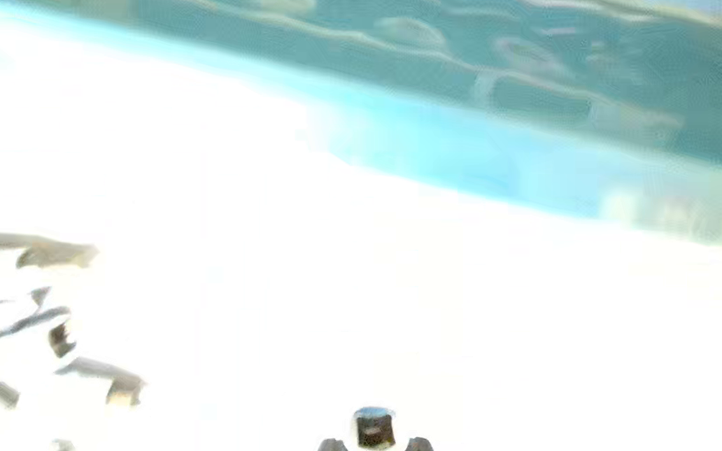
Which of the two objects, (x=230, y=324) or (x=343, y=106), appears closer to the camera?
(x=343, y=106)

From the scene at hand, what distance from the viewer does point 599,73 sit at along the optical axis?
0.10m

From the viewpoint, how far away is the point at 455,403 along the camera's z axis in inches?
5.12

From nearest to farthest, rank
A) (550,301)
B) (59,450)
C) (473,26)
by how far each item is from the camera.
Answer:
(473,26) < (550,301) < (59,450)

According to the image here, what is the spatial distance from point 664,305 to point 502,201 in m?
0.05

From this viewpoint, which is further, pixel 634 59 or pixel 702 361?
pixel 702 361

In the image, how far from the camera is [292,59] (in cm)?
9.8

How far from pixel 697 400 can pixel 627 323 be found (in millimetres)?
31

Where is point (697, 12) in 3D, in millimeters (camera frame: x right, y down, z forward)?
(67, -40, 91)

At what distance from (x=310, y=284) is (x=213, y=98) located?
4.7cm

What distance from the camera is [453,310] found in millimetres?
119

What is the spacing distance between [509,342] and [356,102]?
2.70 inches

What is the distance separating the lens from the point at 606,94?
0.10 metres

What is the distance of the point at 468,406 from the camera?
13.0 cm

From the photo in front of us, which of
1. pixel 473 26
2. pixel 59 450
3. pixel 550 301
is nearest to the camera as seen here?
pixel 473 26

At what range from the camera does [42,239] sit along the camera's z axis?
116 mm

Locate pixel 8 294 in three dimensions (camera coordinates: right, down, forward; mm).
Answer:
(-89, 16, 121)

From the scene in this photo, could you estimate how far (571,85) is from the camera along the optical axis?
0.10 m

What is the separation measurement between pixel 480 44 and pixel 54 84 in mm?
92

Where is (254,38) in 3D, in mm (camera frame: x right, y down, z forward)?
(-22, -37, 97)

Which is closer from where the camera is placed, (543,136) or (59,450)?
(543,136)

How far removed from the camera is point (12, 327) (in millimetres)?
125

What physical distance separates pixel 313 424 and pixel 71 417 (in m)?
0.07
